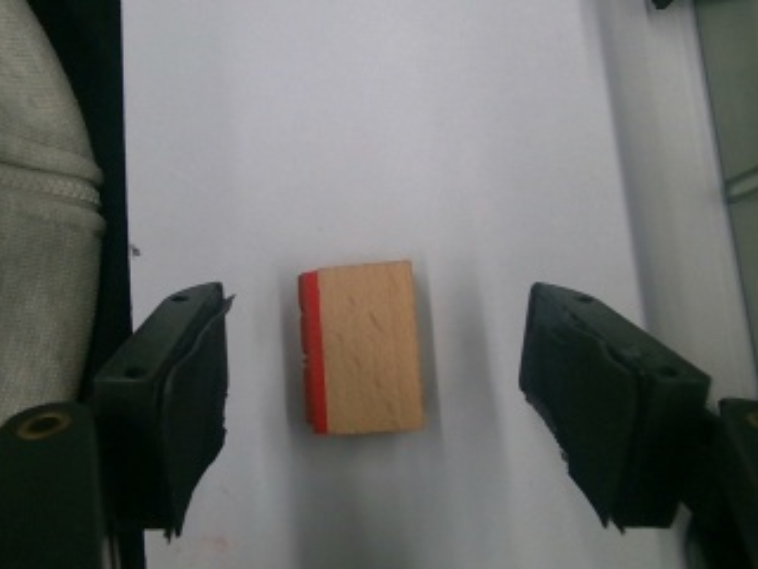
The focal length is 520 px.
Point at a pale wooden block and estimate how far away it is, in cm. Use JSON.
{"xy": [365, 347], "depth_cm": 10.9}
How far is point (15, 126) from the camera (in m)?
0.18
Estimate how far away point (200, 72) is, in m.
0.14
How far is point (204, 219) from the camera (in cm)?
13.4
